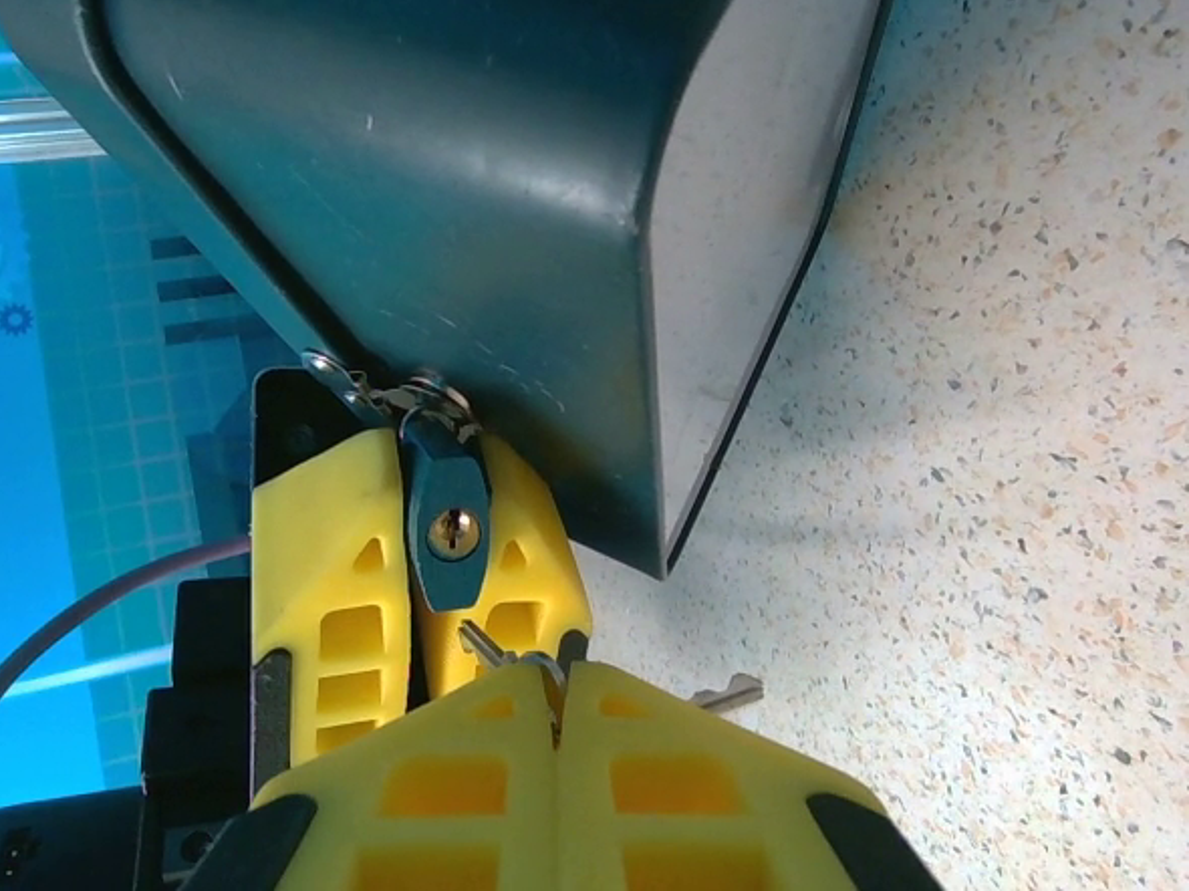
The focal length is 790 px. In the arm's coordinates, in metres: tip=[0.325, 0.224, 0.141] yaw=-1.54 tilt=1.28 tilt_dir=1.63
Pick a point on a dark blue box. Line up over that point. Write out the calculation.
Dark blue box: at (464, 125)
Where the gripper would land: right of the picture
Offset right in the picture ≈ -0.008 m
Offset up in the picture ≈ 0.064 m
Picture right, in the arm's axes = (cos(yaw), sin(yaw)) = (cos(-1.54), sin(-1.54)) = (0.031, -1.000)
Picture up, in the arm's axes = (-sin(yaw), cos(yaw)) = (1.000, 0.031)
Move = offset right × picture right + offset up × picture up = -0.008 × (0.031, -1.000) + 0.064 × (1.000, 0.031) = (0.064, 0.010) m
Target = tip + move = (0.325, 0.224) + (0.064, 0.010) = (0.389, 0.234) m
Length of the move = √(0.064² + 0.010²) = 0.065 m
Already lined up (within 0.02 m)? 0.065 ≥ 0.02, so no
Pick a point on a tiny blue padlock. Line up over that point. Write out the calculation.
Tiny blue padlock: at (444, 513)
Where the gripper would land: right of the picture
Offset right in the picture ≈ -0.037 m
Offset up in the picture ≈ 0.005 m
Picture right, in the arm's axes = (cos(yaw), sin(yaw)) = (cos(-1.54), sin(-1.54)) = (0.031, -1.000)
Picture up, in the arm's axes = (-sin(yaw), cos(yaw)) = (1.000, 0.031)
Move = offset right × picture right + offset up × picture up = -0.037 × (0.031, -1.000) + 0.005 × (1.000, 0.031) = (0.004, 0.037) m
Target = tip + move = (0.325, 0.224) + (0.004, 0.037) = (0.329, 0.261) m
Length of the move = √(0.004² + 0.037²) = 0.037 m
Already lined up (within 0.02 m)? 0.037 ≥ 0.02, so no
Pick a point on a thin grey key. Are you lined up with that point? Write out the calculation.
Thin grey key: at (488, 646)
Where the gripper would land: right of the picture
Offset right in the picture ≈ -0.034 m
Offset up in the picture ≈ -0.021 m
Picture right, in the arm's axes = (cos(yaw), sin(yaw)) = (cos(-1.54), sin(-1.54)) = (0.031, -1.000)
Picture up, in the arm's axes = (-sin(yaw), cos(yaw)) = (1.000, 0.031)
Move = offset right × picture right + offset up × picture up = -0.034 × (0.031, -1.000) + (-0.021) × (1.000, 0.031) = (-0.022, 0.033) m
Target = tip + move = (0.325, 0.224) + (-0.022, 0.033) = (0.303, 0.257) m
Length of the move = √((-0.022)² + 0.033²) = 0.040 m
Lined up (within 0.02 m)? 0.040 ≥ 0.02, so no
